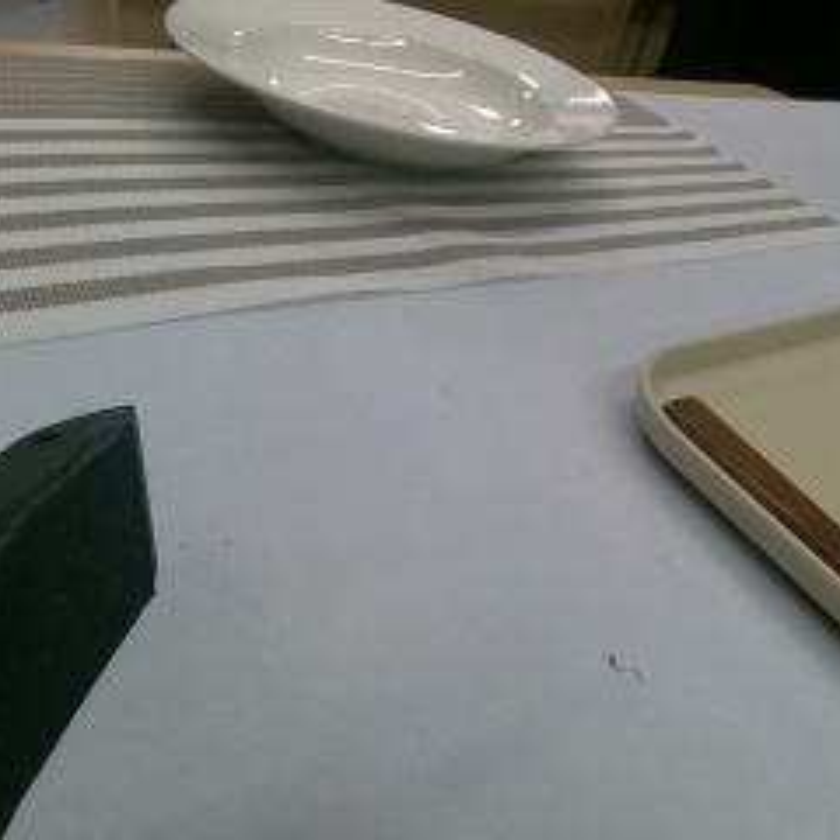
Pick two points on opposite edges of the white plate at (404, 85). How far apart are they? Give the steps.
Physical span ≈ 18.8 cm
Edges: (173, 36), (607, 132)
Span in pixels = √((607 − 173)² + (132 − 36)²) = 444 px
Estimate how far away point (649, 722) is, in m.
0.151
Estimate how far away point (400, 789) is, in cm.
13.0
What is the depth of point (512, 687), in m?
0.151
